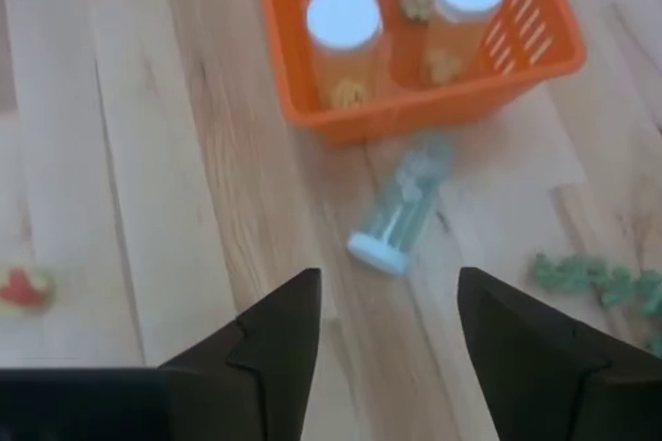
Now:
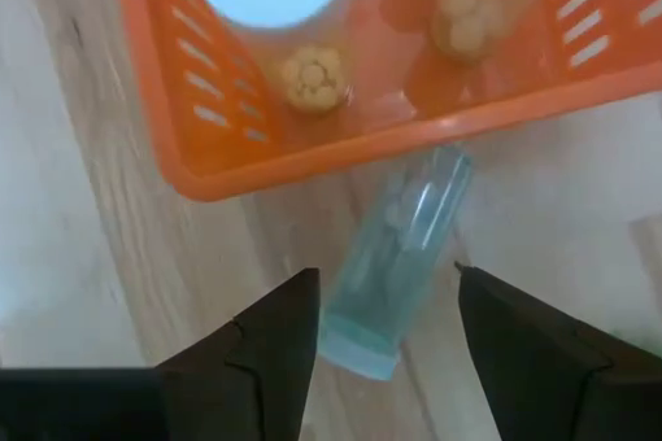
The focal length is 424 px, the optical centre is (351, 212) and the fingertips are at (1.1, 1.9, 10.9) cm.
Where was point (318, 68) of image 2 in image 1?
[352, 92]
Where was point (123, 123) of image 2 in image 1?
[227, 123]
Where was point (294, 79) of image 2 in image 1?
[337, 97]
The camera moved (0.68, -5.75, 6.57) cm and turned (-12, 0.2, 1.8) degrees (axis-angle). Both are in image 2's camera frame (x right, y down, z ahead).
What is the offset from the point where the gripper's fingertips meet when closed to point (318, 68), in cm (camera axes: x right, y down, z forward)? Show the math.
Same point in image 1: (352, 92)
Lens distortion: small
Without the rotation = (352, 92) rotated by (12, -0.2, -1.8) degrees = (345, -12)
Disparity in y = -12 - 68 = -80 px
Pixels from centre = -12 - 212 = -224 px
Depth = (focal length * move down - pixels from centre * move ahead) / disparity = (424 * (-5.75) - (-224) * 6.57) / (-80) = (-2438 - (-1471.68)) / (-80) = -966.32 / (-80) = 12.1 cm
Right of the camera = (x - centre x) * depth / focal length = (318 - 351) * 12.1 / 424 = -0.9 cm
Down from the camera = (y - centre y) * depth / focal length = (68 - 212) * 12.1 / 424 = -4.1 cm
From the fingertips = (right, down, depth) - fingertips = (-0.9, -4.1, 12.1) - (1.1, 1.9, 10.9) = (-2.0, -6.0, 1.2) cm
Between the fingers? no
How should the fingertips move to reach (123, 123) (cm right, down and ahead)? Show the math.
Same point in image 1: (227, 123)
Lens distortion: small
Without the rotation = (227, 123) rotated by (12, -0.2, -1.8) degrees = (212, 29)
Disparity in y = 29 - 123 = -94 px
Pixels from centre = 29 - 212 = -183 px
Depth = (focal length * move down - pixels from centre * move ahead) / disparity = (424 * (-5.75) - (-183) * 6.57) / (-94) = (-2438 - (-1202.31)) / (-94) = -1235.69 / (-94) = 13.1 cm
Right of the camera = (x - centre x) * depth / focal length = (123 - 351) * 13.1 / 424 = -7.0 cm
Down from the camera = (y - centre y) * depth / focal length = (123 - 212) * 13.1 / 424 = -2.7 cm
From the fingertips = (right, down, depth) - fingertips = (-7.0, -2.7, 13.1) - (1.1, 1.9, 10.9) = (-8.1, -4.6, 2.2) cm
Between the fingers? no
